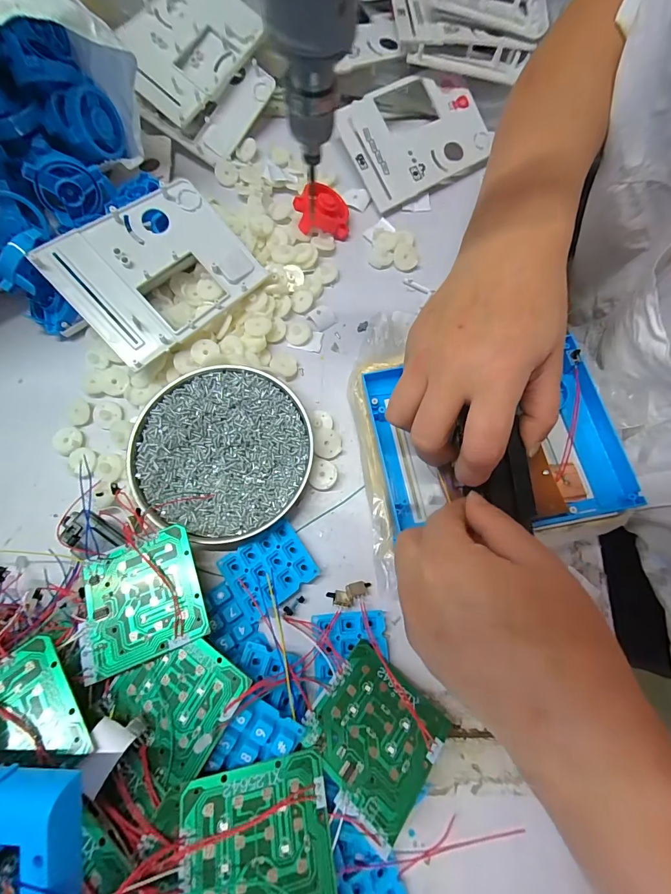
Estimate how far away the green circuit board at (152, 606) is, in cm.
23.0
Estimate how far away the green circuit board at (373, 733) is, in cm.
22.1
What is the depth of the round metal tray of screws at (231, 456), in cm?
28.7
